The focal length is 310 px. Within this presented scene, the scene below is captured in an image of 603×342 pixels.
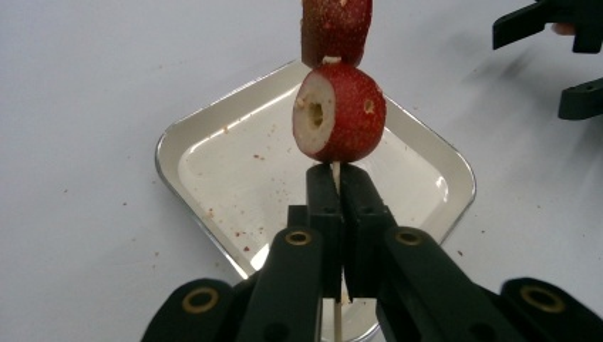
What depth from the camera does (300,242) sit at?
0.221 ft

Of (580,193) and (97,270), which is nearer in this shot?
(97,270)

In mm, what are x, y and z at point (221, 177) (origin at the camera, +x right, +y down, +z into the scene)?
(-46, 4, 181)

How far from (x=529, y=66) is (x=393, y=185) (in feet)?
0.75

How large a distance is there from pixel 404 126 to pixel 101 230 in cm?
19.4

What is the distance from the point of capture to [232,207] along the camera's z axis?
17.1cm

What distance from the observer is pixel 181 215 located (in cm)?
16.8

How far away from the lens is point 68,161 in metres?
0.17

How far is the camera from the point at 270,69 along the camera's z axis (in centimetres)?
24.2

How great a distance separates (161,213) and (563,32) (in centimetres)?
32.1

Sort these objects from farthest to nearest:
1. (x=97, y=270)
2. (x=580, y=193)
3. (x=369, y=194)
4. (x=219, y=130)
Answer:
(x=580, y=193) → (x=219, y=130) → (x=97, y=270) → (x=369, y=194)

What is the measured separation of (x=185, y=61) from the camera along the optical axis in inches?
9.11

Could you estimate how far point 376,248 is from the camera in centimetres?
7.3

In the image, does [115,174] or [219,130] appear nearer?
[115,174]

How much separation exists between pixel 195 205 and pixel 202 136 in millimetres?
50

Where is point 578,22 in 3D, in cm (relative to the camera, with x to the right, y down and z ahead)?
(20.6, -10.9, 22.7)

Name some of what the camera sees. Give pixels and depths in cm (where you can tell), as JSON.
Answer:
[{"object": "thin wooden skewer", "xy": [337, 322]}, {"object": "white tray", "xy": [215, 163], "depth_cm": 18.5}]

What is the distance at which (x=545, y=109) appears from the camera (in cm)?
26.9
